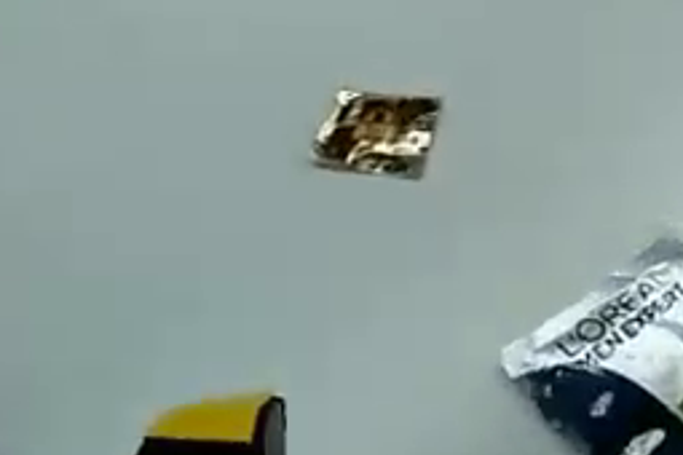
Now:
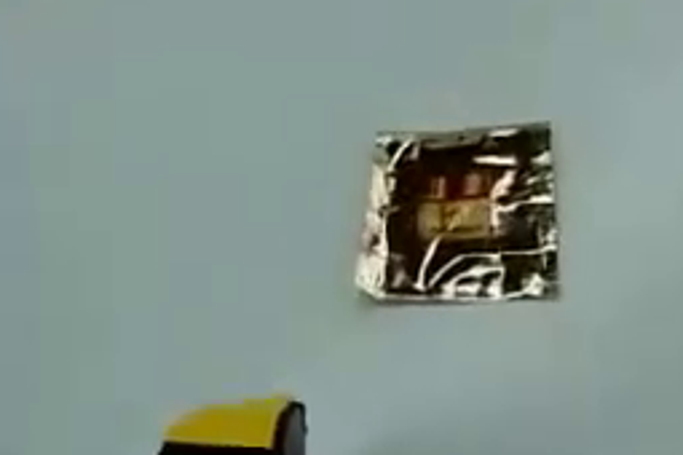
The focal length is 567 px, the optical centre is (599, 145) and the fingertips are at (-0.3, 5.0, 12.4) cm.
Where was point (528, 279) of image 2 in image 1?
[407, 167]
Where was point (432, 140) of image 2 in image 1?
[372, 95]
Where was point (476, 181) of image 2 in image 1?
[390, 116]
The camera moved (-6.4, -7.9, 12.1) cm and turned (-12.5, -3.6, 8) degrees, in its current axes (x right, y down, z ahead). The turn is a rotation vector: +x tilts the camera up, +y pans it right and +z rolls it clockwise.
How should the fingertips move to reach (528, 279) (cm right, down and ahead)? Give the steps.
In image 1: (407, 167)
Lens distortion: small
Corrected for the turn = (407, 167) rotated by (12.5, 3.6, -8) degrees = (440, 67)
Shift in y = 67 − 279 = -212 px
Pixels from centre = 67 − 145 = -78 px
Depth = (focal length × move down − pixels from centre × move ahead) / shift = (567 × (-7.9) − (-78) × 12.1) / (-212) = (-4479.3 − (-943.8)) / (-212) = -3535.5 / (-212) = 16.7 cm
Right of the camera ≈ -2.1 cm
Down from the camera ≈ 4.1 cm
Offset = (right, down, depth) − fingertips = (-2.1, 4.1, 16.7) − (-0.3, 5.0, 12.4) = (-1.8, -0.9, 4.3) cm
Is that point where the fingertips would close? no
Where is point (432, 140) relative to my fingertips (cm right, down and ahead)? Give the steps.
In image 1: (372, 95)
Lens distortion: significant, but it mostly cancels in the depth
Corrected for the turn = (372, 95) rotated by (12.5, 3.6, -8) degrees = (391, 0)
Shift in y = 0 − 140 = -140 px
Pixels from centre = 0 − 145 = -145 px
Depth = (focal length × move down − pixels from centre × move ahead) / shift = (567 × (-7.9) − (-145) × 12.1) / (-140) = (-4479.3 − (-1754.5)) / (-140) = -2724.8 / (-140) = 19.5 cm
Right of the camera ≈ -5.9 cm
Down from the camera ≈ -0.2 cm
Offset = (right, down, depth) − fingertips = (-5.9, -0.2, 19.5) − (-0.3, 5.0, 12.4) = (-5.6, -5.2, 7.1) cm
Is that point where the fingertips would close? no
